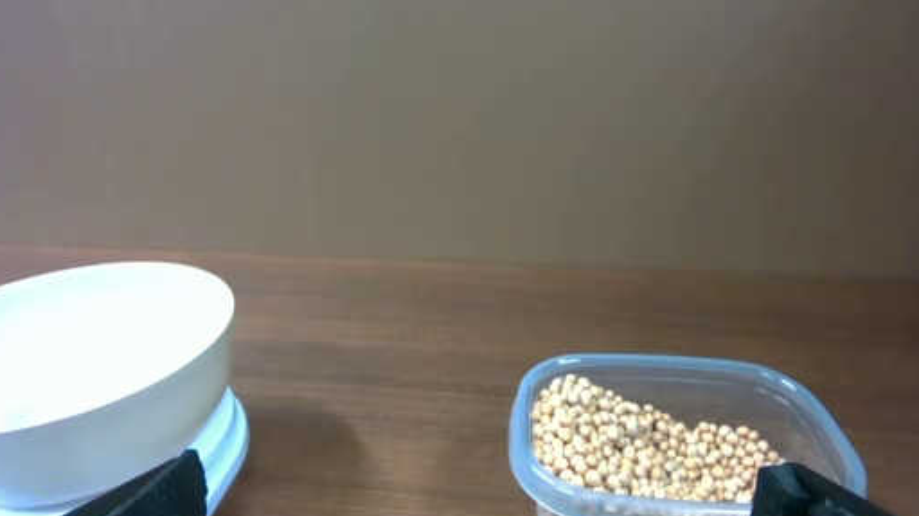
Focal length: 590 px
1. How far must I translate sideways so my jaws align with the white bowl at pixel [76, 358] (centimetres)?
26.0 left
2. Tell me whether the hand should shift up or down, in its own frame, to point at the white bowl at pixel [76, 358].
down
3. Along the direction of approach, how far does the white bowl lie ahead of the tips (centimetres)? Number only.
23.5
